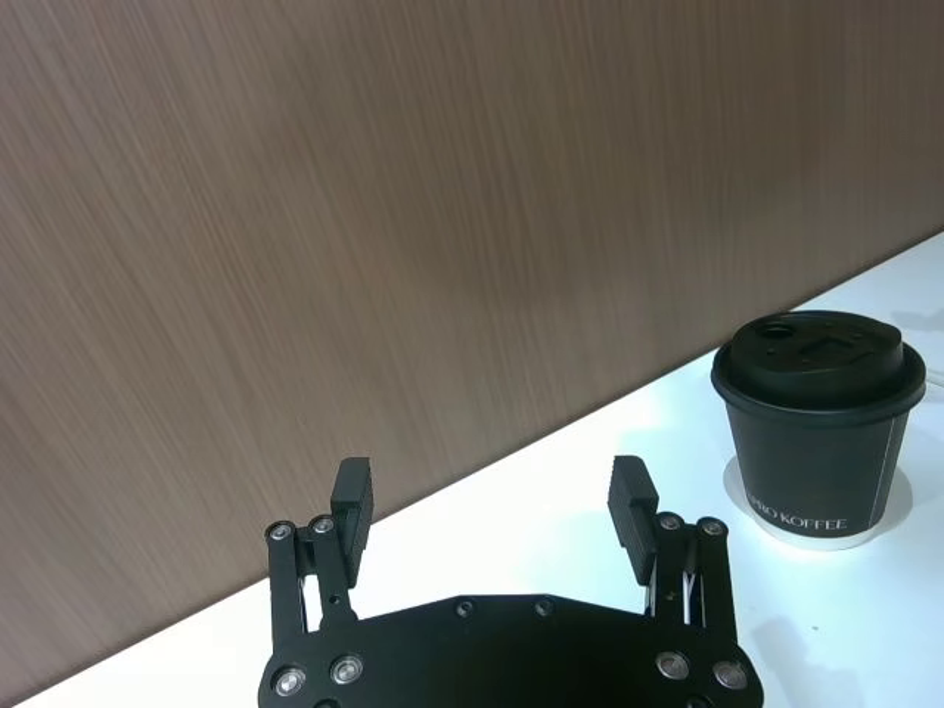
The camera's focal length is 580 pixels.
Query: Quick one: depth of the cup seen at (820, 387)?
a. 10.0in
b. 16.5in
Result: a.
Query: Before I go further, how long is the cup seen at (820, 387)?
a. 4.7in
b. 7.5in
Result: a.
